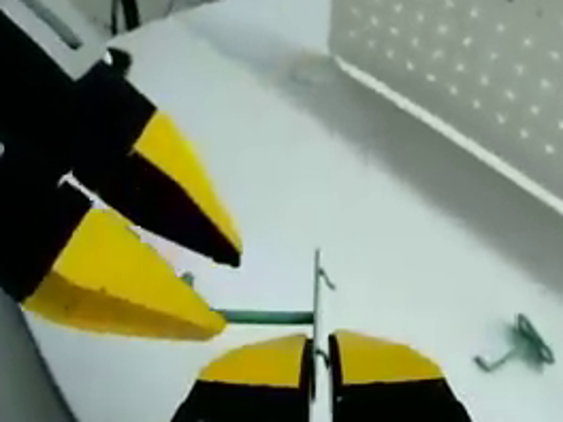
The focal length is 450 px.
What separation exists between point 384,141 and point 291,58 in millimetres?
165

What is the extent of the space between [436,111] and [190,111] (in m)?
0.238

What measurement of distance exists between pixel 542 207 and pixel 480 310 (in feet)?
0.408

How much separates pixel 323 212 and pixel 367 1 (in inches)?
8.37

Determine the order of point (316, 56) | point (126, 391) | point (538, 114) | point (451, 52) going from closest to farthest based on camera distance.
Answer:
point (126, 391) < point (538, 114) < point (451, 52) < point (316, 56)

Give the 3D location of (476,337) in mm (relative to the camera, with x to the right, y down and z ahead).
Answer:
(127, 90, 277)

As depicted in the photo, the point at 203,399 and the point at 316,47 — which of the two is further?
the point at 316,47

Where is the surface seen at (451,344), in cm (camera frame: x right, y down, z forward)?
(10.8, 9.2, 27.5)

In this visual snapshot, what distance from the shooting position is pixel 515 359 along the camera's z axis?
0.863 feet

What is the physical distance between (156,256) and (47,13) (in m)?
0.074

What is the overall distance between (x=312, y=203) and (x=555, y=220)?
8.21 inches

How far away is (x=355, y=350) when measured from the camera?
0.328ft

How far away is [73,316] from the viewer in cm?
9.1

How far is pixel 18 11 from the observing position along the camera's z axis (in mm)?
96

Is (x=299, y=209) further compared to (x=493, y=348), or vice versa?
(x=299, y=209)

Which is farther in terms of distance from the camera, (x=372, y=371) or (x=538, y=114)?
(x=538, y=114)

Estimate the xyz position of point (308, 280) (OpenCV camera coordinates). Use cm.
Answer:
(1.8, 4.8, 31.1)

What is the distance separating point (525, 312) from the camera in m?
0.285

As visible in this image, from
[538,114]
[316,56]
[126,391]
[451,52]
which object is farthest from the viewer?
[316,56]

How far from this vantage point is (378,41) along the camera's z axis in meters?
0.414

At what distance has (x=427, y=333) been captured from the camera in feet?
0.924

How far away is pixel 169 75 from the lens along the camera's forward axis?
0.469m

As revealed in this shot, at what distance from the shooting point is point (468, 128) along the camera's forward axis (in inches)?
15.08
